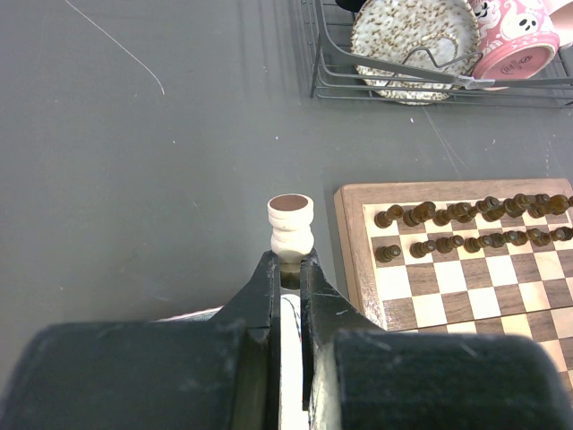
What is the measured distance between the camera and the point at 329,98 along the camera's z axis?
400 mm

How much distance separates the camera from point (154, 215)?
1.061 ft

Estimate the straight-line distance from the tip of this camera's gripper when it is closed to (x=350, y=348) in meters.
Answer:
0.12

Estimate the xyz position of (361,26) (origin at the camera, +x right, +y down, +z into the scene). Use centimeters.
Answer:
(6.4, -17.4, 31.9)

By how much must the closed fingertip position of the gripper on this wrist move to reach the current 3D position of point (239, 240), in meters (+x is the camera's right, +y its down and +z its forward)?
(-0.050, 0.005, 0.184)

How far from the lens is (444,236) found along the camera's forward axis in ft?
1.16

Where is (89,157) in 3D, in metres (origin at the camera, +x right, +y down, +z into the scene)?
(-0.189, -0.055, 0.326)

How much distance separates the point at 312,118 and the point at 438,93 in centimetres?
15.3

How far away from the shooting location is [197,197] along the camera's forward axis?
13.25 inches

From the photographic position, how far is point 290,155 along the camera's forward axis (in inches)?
14.57

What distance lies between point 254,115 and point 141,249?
0.18 metres

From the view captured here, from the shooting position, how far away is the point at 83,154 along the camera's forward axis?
0.33 metres

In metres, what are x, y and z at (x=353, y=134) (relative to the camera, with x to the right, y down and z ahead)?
(0.070, -0.091, 0.394)

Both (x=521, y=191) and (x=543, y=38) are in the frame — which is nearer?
(x=543, y=38)

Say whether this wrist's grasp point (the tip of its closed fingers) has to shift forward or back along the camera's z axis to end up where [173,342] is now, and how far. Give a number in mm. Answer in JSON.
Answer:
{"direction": "back", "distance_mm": 116}

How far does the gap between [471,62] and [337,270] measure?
26.3cm

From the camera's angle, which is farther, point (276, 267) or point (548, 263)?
point (548, 263)

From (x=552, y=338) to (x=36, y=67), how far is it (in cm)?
57.8

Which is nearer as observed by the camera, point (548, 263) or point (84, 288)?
point (84, 288)

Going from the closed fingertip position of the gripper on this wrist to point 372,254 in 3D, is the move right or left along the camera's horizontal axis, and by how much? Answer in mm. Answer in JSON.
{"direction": "right", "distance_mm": 75}

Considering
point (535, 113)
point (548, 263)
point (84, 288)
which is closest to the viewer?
point (84, 288)

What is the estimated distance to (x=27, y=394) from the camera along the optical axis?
31 millimetres

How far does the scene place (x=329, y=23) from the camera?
0.43 meters

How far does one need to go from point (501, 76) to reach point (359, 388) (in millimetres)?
460

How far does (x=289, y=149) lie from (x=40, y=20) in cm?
28.7

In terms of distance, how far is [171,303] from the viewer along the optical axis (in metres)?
0.30

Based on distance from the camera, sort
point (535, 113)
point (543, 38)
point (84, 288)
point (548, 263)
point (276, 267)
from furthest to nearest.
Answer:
point (535, 113)
point (548, 263)
point (543, 38)
point (84, 288)
point (276, 267)
